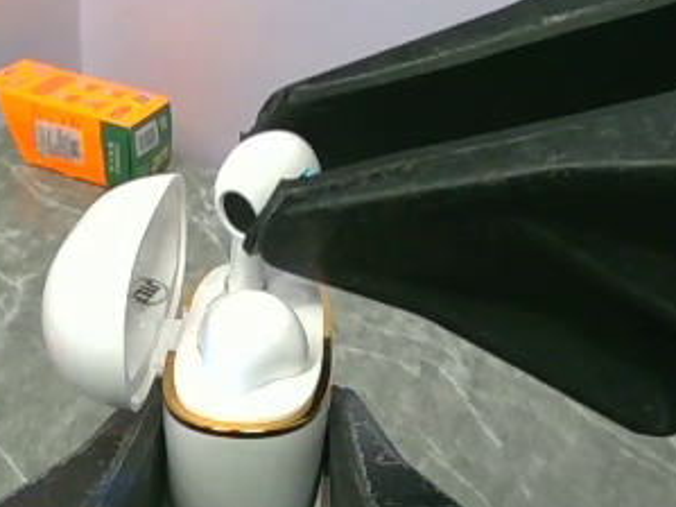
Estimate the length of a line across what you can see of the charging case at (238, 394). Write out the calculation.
Real span ≈ 5.3 cm
Edges: (95, 204), (316, 497)
Span in pixels = √((316 − 95)² + (497 − 204)²) = 367 px
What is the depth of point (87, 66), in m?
0.950
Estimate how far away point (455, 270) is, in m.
0.133
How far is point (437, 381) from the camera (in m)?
0.636
